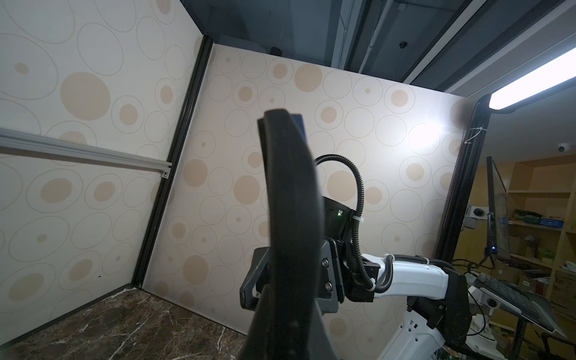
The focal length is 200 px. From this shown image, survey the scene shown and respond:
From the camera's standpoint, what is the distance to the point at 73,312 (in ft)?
1.837

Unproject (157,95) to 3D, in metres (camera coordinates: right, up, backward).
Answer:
(-0.428, 0.265, -0.676)

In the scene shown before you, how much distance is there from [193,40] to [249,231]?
0.706 m

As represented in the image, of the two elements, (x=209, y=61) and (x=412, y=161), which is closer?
(x=412, y=161)

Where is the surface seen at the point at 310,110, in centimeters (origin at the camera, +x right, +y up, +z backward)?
(9.5, 24.3, -75.3)

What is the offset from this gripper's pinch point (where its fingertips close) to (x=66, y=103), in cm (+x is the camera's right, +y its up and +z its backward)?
(-49.2, 21.2, -36.0)

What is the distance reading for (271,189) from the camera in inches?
2.00

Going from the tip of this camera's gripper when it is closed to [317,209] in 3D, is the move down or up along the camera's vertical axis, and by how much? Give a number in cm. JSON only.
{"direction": "up", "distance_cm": 4.4}

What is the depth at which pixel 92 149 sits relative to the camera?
50.3cm

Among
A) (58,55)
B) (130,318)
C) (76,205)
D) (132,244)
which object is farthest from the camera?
(132,244)

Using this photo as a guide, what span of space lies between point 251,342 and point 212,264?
800 millimetres

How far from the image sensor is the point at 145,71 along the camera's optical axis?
614 mm

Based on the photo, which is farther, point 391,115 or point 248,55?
point 248,55

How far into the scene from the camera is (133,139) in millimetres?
635

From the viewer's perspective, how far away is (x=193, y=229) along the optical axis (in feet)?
2.584

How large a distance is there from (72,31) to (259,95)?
1.641 feet

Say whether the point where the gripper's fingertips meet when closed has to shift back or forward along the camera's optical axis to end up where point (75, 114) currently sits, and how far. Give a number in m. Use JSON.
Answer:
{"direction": "forward", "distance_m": 0.379}

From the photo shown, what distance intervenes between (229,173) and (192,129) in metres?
0.232

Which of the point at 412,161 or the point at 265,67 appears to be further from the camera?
the point at 265,67

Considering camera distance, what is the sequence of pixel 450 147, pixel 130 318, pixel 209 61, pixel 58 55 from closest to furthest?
1. pixel 58 55
2. pixel 130 318
3. pixel 450 147
4. pixel 209 61

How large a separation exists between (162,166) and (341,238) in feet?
2.314

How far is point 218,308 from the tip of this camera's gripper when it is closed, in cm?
81.3

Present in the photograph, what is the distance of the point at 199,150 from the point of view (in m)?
0.804

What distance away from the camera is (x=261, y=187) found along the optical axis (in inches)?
30.04

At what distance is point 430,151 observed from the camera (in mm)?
693

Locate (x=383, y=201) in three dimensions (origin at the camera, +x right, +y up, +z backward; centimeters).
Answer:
(34.3, -7.0, -70.4)

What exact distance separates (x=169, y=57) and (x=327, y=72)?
1.815ft
